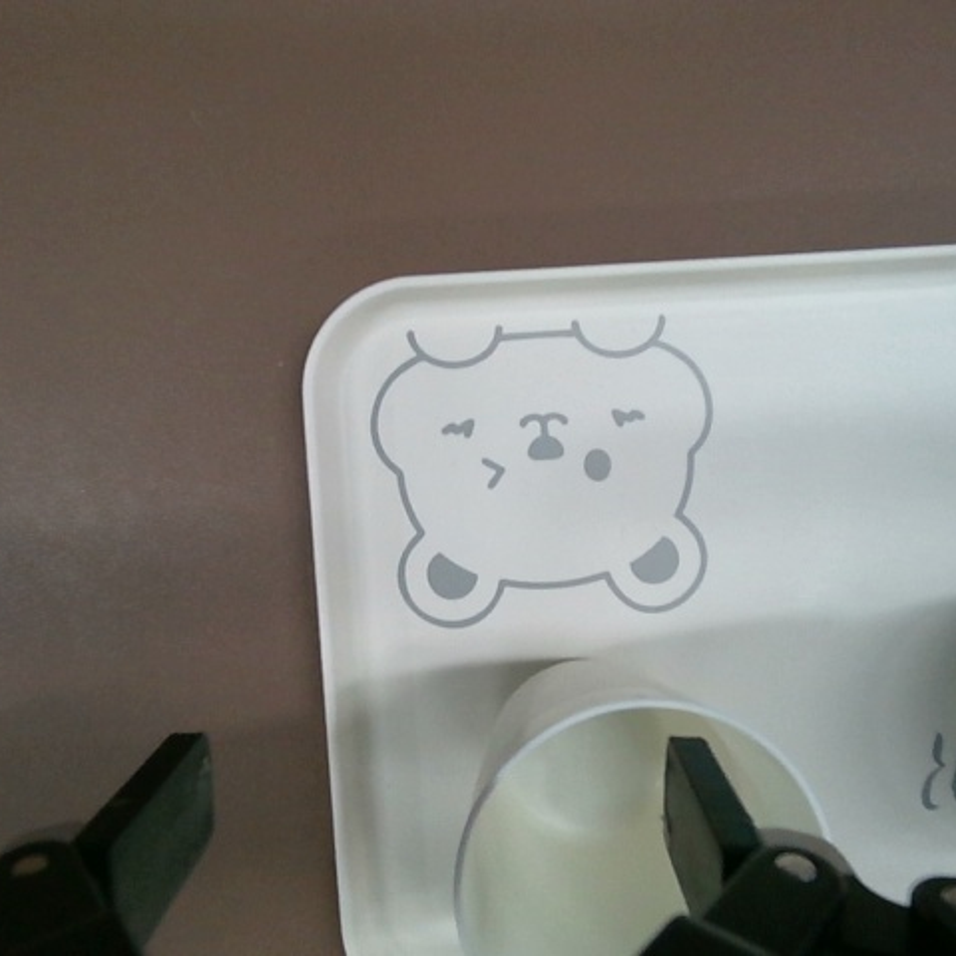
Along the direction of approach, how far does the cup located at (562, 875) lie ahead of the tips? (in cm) approximately 5.2 cm
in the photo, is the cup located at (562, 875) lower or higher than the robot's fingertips lower
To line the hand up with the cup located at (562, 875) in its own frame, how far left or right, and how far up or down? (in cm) right by 3.2 cm; down by 5.4 cm
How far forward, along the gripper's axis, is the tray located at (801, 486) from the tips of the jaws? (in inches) approximately 3.1 in
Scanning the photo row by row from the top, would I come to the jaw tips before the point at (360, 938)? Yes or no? yes
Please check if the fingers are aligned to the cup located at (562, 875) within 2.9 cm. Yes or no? no
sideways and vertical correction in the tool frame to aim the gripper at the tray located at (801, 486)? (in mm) right by 107 mm; up by 55 mm
